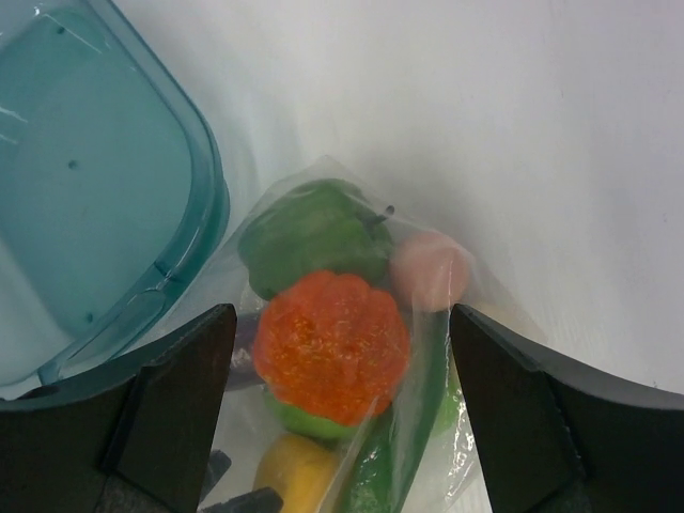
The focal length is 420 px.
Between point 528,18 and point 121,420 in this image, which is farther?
point 528,18

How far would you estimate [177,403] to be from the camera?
0.327 feet

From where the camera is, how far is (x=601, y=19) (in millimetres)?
289

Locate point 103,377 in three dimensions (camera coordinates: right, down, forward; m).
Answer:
(-0.049, 0.024, 0.084)

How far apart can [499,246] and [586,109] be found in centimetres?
11.1

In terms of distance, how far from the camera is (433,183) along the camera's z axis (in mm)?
300

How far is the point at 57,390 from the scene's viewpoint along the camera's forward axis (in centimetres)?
7.6

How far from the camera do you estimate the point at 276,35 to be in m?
0.339

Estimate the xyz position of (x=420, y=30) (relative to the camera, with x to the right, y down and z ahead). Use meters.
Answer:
(0.056, -0.175, 0.315)

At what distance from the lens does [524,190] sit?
0.286 meters

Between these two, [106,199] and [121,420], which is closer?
[121,420]

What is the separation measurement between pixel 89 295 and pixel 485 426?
0.341 m

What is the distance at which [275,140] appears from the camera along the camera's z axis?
1.076 ft

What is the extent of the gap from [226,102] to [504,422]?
0.324 meters

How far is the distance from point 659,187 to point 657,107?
55mm

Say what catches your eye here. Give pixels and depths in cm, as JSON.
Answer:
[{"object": "fake food", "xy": [331, 344], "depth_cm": 20.0}]

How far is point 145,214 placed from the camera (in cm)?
34.3

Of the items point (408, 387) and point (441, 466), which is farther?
point (441, 466)
